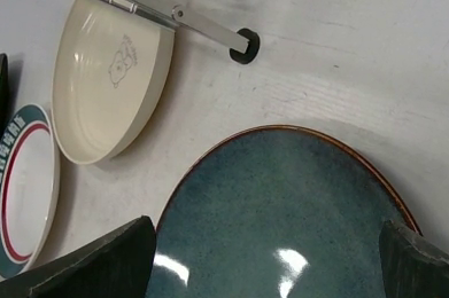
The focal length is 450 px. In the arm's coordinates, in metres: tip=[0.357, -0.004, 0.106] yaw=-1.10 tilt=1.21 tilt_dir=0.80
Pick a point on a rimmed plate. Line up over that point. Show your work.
Rimmed plate: at (113, 64)
Where the gripper would land: (398, 245)
Gap right in the image: about -0.284 m
Gap up in the image: about 0.182 m
Image right, in the arm's axes = (cos(yaw), sin(yaw)) = (cos(-1.10), sin(-1.10)) = (0.454, -0.891)
Image up, in the arm's axes = (-sin(yaw), cos(yaw)) = (0.891, 0.454)
Move = gap right * image right + gap up * image up = -0.284 * (0.454, -0.891) + 0.182 * (0.891, 0.454) = (0.033, 0.336) m
Goal = tip + move = (0.357, -0.004) + (0.033, 0.336) = (0.390, 0.332) m
Distance to move = sqrt(0.033^2 + 0.336^2) = 0.338 m
Lined up before the move (within 0.02 m)? 0.338 >= 0.02, so no
